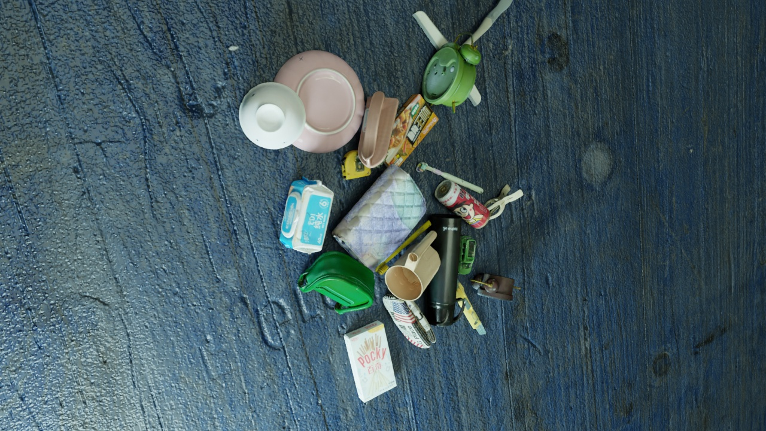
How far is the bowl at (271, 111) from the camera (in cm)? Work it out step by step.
Edges: (273, 81), (273, 149)
Physical span ≈ 11.8 cm
Span in the image = 149 − 81 = 68 px
Focal length ≈ 550 px
Depth = focal length × physical span / span in the image = 550 × 11.8 / 68 = 95.4 cm
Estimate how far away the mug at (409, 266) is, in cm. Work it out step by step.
Edges: (384, 281), (436, 234)
Physical span ≈ 14.4 cm
Span in the image = √((436 − 384)² + (281 − 234)²) = 70 px
Depth = focal length × physical span / span in the image = 550 × 14.4 / 70 = 113.1 cm
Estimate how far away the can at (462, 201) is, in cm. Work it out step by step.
Edges: (437, 185), (487, 222)
Physical span ≈ 13.8 cm
Span in the image = √((487 − 437)² + (222 − 185)²) = 62 px
Depth = focal length × physical span / span in the image = 550 × 13.8 / 62 = 122.4 cm
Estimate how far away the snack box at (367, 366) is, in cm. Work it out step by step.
Edges: (362, 326), (379, 394)
Physical span ≈ 15.0 cm
Span in the image = √((379 − 362)² + (394 − 326)²) = 70 px
Depth = focal length × physical span / span in the image = 550 × 15.0 / 70 = 117.9 cm
